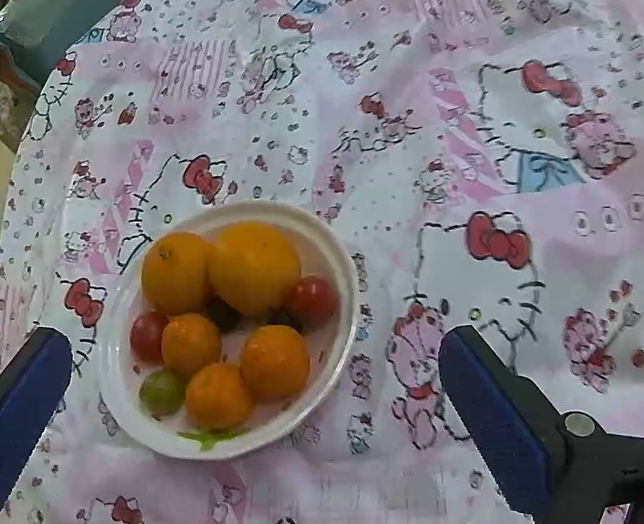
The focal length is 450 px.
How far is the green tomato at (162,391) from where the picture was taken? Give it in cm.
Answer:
That's 27.4 centimeters.
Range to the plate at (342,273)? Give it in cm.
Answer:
Roughly 29.3 centimeters from the viewpoint.
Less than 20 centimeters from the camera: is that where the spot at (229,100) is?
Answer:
nope
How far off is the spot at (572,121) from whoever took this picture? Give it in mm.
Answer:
Around 288 millimeters.
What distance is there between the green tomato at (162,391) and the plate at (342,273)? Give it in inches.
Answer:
I'd say 5.6 inches.
